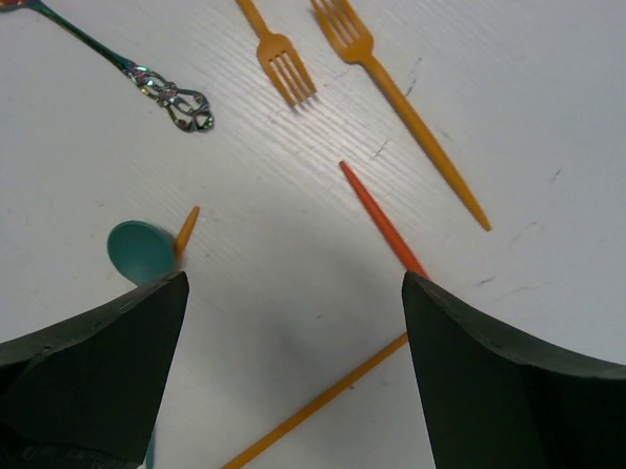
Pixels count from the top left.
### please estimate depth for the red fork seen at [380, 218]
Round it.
0.26 m

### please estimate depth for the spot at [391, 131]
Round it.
0.25 m

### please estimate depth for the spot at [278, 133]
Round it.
0.26 m

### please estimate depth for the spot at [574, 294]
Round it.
0.26 m

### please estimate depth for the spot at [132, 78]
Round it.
0.26 m

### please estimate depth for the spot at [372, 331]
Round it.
0.27 m

